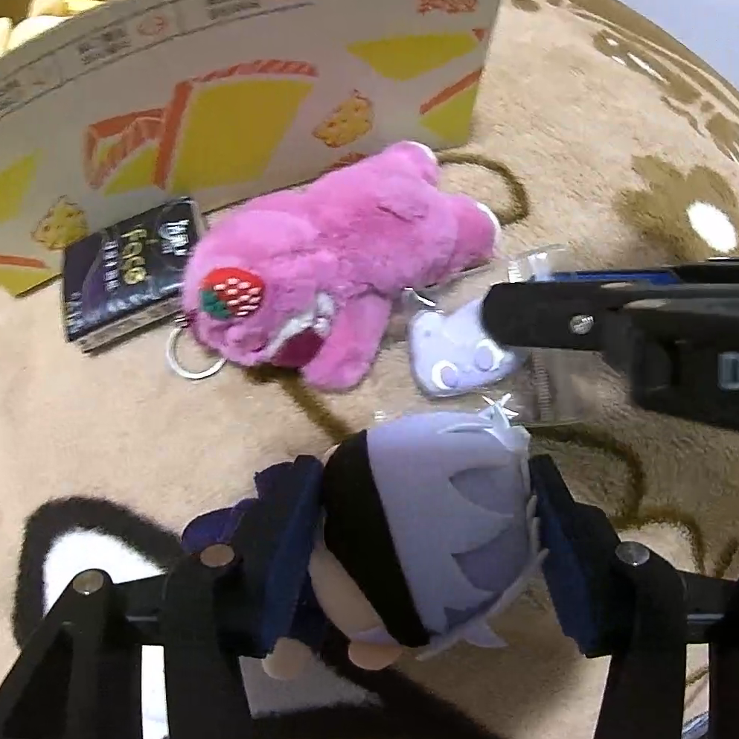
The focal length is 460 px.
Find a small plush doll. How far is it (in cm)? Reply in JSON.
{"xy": [431, 533], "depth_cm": 9.2}
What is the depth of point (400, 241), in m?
0.150
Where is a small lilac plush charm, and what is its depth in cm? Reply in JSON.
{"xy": [461, 358], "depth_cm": 16.2}
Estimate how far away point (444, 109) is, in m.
0.191
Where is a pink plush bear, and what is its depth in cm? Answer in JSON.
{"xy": [341, 265], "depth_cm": 14.1}
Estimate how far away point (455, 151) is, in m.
0.215
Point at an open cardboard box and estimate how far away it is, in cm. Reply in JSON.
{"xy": [193, 56], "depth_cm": 11.4}
